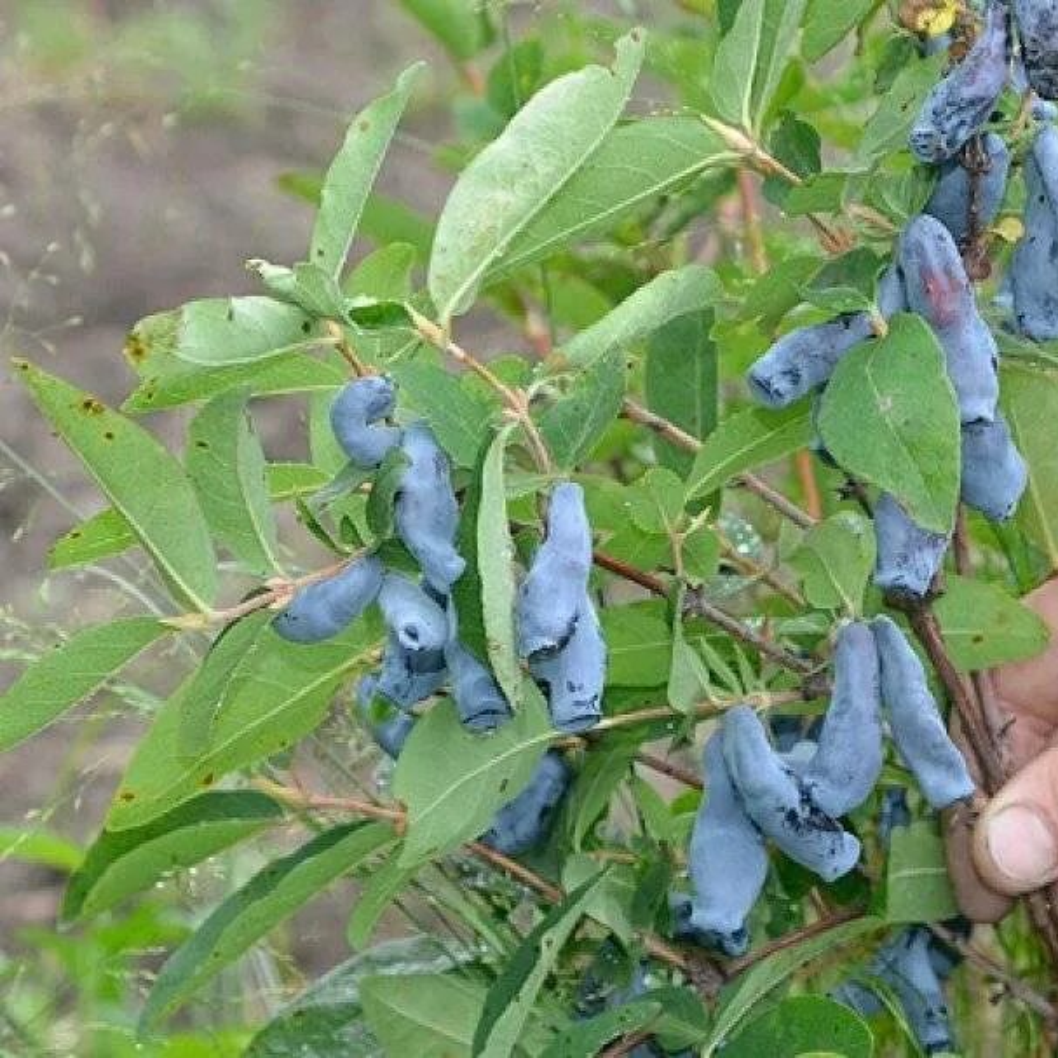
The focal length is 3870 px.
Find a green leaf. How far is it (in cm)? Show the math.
Position in the image: (525, 175)
Endpoints: (433, 298), (637, 32)
Apparent size = √((637 − 433)² + (298 − 32)²) = 335 px
Actual size ≈ 6.6 cm
Depth = focal length × actual size ÷ apparent size = 3870 × 6.6 ÷ 335 = 76.2 cm
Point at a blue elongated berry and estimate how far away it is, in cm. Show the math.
Position in the image: (722, 861)
Endpoints: (722, 729), (722, 952)
Apparent size = 952 − 729 = 223 px
Actual size ≈ 4.7 cm
Depth = focal length × actual size ÷ apparent size = 3870 × 4.7 ÷ 223 = 81.6 cm
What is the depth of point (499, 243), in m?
0.76
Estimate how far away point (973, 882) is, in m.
0.88
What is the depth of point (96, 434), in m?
0.76
